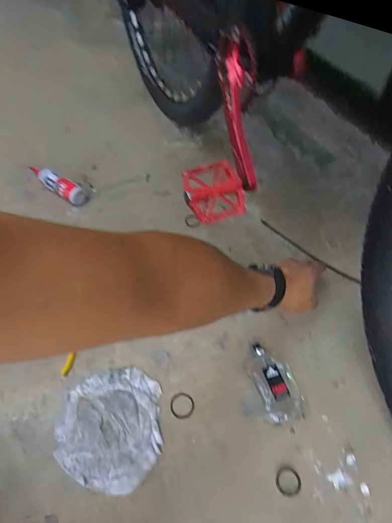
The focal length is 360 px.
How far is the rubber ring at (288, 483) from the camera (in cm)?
49.0
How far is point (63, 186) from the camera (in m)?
0.784
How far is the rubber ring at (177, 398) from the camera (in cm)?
54.9
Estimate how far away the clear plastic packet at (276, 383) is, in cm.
55.7
